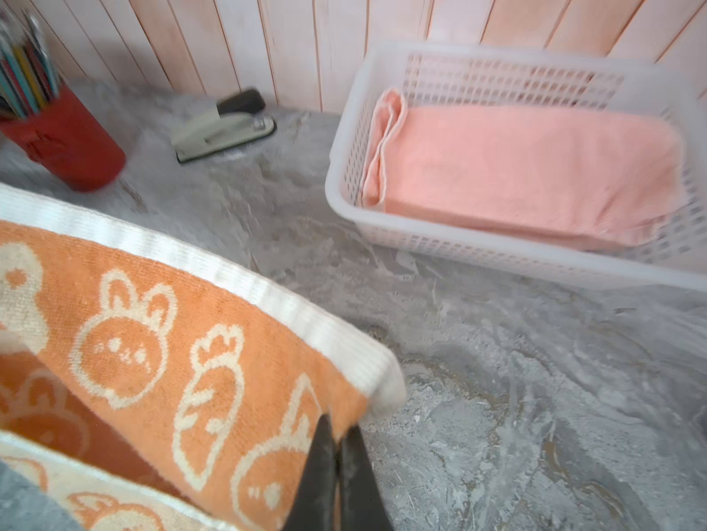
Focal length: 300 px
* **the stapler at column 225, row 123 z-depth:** 41 cm.
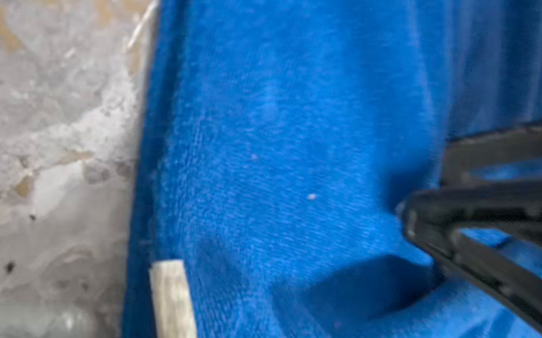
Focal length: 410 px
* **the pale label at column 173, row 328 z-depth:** 8 cm.
